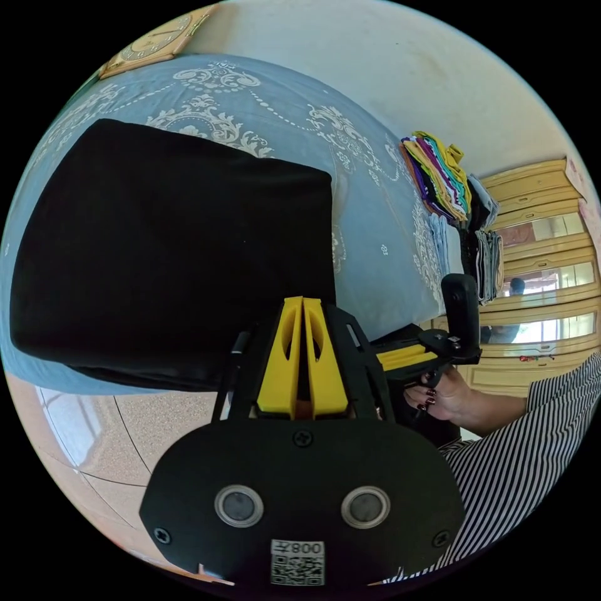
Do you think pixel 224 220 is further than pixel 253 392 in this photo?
Yes

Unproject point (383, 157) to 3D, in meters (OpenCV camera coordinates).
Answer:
(0.271, -0.504, 0.429)

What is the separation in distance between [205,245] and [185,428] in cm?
78.2

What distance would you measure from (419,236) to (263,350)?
583 mm

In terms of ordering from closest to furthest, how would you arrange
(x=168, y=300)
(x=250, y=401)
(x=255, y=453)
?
(x=255, y=453) < (x=250, y=401) < (x=168, y=300)

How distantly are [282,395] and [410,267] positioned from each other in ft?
1.427

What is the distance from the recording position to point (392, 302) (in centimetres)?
31.7

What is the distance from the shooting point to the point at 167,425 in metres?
0.485

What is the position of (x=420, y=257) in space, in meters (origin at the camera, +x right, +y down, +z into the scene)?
(0.336, -0.141, 0.429)

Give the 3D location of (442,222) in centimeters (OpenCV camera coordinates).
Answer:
(51.7, -31.2, 48.7)

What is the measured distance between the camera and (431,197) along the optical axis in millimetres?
514

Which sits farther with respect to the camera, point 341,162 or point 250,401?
point 341,162

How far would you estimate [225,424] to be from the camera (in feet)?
0.162

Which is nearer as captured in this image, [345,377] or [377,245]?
[345,377]

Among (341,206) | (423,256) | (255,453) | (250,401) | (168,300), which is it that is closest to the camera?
(255,453)

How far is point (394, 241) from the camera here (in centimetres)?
35.5

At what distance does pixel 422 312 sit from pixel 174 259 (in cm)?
49.6

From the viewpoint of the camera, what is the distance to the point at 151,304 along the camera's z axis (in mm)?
108

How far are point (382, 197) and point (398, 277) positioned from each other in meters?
0.208

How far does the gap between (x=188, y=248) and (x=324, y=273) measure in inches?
6.15

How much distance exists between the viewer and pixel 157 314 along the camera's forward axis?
11.1 centimetres

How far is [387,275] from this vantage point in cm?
31.8

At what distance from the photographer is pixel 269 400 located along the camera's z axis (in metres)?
0.063
